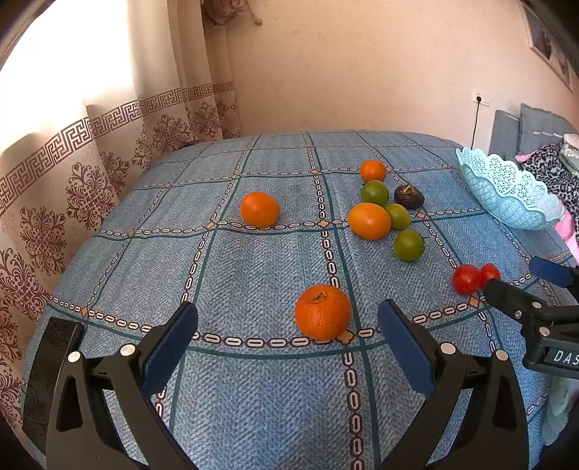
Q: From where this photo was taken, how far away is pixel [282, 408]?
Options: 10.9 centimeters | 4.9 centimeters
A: 10.9 centimeters
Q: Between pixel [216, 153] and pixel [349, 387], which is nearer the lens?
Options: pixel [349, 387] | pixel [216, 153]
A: pixel [349, 387]
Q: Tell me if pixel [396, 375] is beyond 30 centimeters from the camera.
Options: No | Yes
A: No
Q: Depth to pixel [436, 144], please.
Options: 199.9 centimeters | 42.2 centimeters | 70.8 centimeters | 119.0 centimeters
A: 42.2 centimeters
